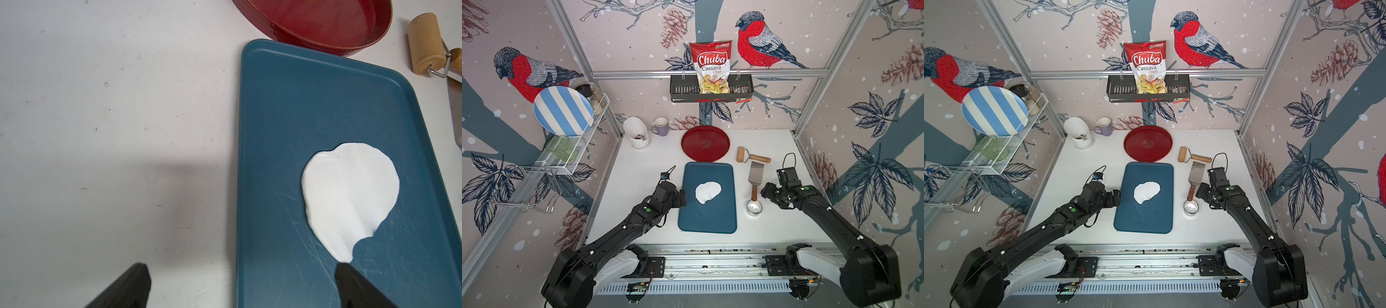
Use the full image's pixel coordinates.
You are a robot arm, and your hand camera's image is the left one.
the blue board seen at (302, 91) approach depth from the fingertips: 8.0 in
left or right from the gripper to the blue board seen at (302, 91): Right
